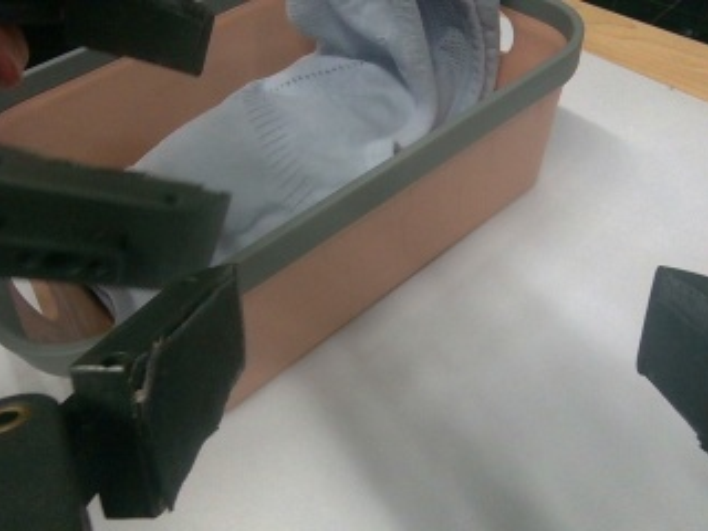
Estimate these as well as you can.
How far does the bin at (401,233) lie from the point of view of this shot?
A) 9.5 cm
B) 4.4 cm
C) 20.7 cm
C)
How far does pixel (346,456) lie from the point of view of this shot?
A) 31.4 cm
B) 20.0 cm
B)
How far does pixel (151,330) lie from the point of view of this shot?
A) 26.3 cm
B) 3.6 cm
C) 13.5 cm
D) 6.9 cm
D)
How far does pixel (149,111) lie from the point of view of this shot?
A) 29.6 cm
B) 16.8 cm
A)
